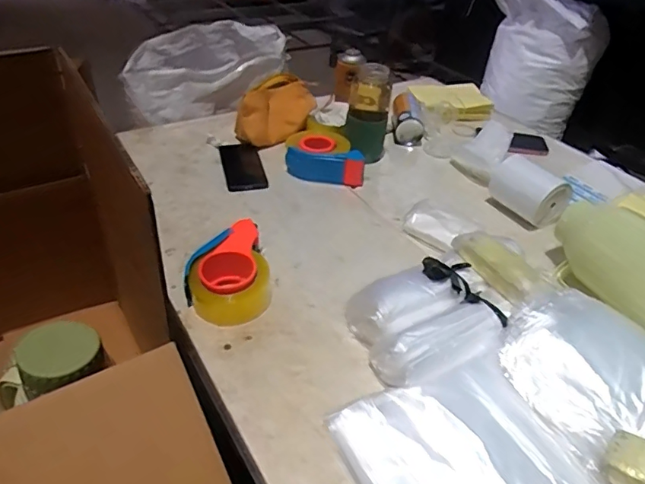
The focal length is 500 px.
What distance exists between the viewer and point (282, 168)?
1030 mm

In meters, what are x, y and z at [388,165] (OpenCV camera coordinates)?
(0.145, -0.168, 1.090)

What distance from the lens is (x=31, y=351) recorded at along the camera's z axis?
1.939ft

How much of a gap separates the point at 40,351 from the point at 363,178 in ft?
2.112

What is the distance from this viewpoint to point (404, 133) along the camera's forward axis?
3.667 ft

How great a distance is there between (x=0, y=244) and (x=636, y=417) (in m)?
0.996

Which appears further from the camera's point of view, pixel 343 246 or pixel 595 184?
pixel 595 184

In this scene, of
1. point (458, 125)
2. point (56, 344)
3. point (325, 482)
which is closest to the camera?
point (325, 482)

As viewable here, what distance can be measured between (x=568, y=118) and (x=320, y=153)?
1.688 metres

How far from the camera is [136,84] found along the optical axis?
110.0 cm

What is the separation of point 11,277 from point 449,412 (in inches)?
33.60

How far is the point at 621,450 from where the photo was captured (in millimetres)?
489

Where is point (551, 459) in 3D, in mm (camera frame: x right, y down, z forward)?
(237, 224, 512)

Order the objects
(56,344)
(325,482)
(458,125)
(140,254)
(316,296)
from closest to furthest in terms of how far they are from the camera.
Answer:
1. (325,482)
2. (56,344)
3. (316,296)
4. (140,254)
5. (458,125)

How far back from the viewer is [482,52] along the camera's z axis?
7.946 ft

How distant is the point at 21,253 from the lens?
0.920 meters

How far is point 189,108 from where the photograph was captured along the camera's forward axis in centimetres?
120.4

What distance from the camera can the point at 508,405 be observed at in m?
0.555

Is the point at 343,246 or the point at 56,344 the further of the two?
the point at 343,246

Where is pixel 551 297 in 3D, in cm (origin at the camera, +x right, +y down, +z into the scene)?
(30.3, 7.3, 65.5)

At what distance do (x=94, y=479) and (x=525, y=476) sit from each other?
0.466m

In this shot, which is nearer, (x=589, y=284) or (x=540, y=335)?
(x=540, y=335)

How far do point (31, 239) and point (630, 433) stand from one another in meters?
0.959
